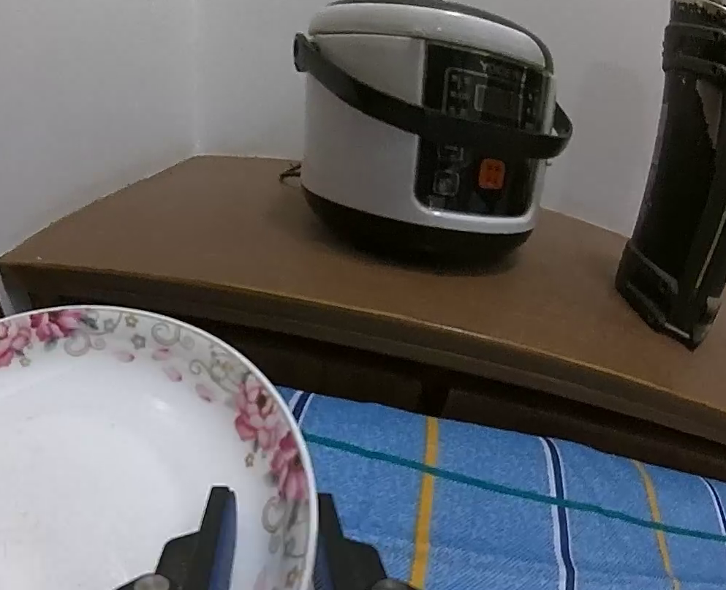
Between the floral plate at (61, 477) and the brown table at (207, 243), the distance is 25 cm.
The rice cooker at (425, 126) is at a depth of 28 cm.
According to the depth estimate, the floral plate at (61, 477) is 12 cm from the camera.
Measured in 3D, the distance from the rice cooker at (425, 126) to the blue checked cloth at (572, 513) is 25 cm.
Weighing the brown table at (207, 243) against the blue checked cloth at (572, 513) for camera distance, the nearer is the blue checked cloth.
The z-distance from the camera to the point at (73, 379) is 15 cm.
